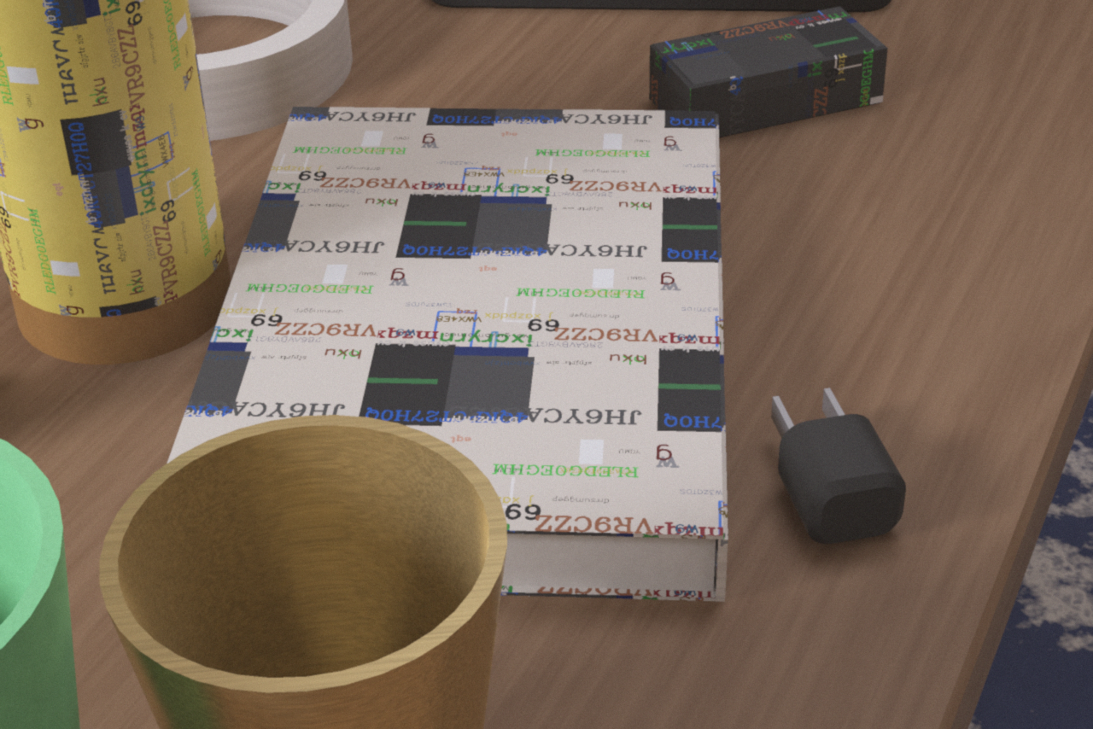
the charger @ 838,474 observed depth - 40.0 cm
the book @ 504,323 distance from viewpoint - 44.8 cm
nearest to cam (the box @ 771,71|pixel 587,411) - pixel 587,411
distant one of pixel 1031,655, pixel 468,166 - pixel 1031,655
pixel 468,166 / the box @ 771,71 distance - 10.2 cm
